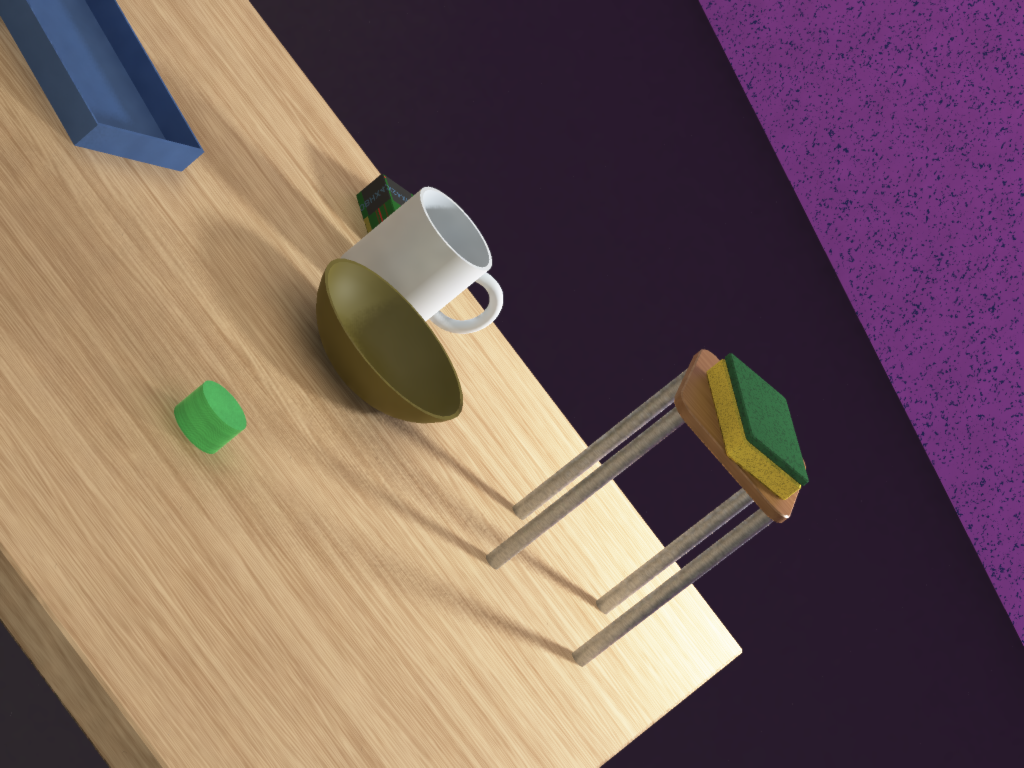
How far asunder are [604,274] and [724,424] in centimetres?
314.0

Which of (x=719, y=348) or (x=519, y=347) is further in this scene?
(x=719, y=348)

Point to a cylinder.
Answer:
(210, 417)

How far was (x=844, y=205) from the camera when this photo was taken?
6.93m

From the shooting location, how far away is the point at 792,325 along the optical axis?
652.6 centimetres

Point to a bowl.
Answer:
(384, 346)

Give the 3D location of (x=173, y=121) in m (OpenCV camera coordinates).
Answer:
(-0.236, -0.183, 2.910)

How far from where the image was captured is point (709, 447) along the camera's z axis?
9.292ft

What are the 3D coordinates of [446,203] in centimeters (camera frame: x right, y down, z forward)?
(-4.8, -13.2, 304.6)

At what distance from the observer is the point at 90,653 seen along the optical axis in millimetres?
2369

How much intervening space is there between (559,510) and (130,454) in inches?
16.11

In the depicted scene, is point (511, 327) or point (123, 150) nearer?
point (123, 150)

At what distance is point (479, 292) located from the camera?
554.4 cm

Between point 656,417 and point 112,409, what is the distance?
3.22 meters

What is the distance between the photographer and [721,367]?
288.9 cm

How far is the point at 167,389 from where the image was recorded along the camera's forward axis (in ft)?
8.75

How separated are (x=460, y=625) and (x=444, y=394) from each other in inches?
8.68

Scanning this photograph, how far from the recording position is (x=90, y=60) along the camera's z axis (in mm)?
2896

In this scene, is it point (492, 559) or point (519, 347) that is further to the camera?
point (519, 347)
